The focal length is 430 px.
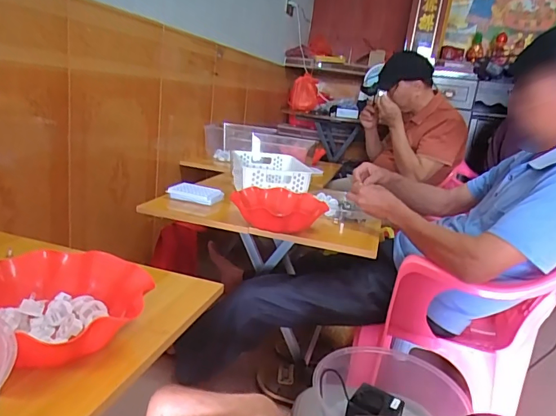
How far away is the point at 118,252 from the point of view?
1.550 metres

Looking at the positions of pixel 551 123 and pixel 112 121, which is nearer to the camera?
pixel 551 123

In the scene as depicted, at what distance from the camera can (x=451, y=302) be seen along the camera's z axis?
0.978 metres

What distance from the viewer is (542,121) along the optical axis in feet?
3.345

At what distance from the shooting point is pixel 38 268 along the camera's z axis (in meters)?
0.599

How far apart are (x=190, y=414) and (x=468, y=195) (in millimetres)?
1266

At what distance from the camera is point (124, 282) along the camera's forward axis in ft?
1.978

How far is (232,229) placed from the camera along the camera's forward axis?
1.048 m

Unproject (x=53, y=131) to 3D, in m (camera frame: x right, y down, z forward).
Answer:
(-0.574, -0.195, 1.106)

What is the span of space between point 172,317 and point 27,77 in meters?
0.732

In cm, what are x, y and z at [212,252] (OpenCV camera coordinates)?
(-28.0, 18.8, 183.8)

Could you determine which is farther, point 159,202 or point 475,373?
point 159,202

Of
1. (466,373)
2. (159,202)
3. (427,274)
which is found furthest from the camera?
(159,202)

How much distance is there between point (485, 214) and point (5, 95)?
117.9 centimetres

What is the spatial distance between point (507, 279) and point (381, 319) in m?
0.287

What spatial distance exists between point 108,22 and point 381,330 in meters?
1.186

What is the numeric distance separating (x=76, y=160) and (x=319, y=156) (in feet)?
3.871

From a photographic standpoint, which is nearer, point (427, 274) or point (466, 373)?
point (427, 274)

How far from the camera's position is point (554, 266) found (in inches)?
33.88

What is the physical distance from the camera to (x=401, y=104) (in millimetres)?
1797

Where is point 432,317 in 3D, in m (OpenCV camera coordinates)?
(0.356, 0.254, 0.995)

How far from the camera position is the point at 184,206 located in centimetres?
118.0

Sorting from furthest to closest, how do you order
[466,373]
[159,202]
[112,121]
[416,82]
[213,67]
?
[213,67] > [416,82] > [112,121] > [159,202] > [466,373]
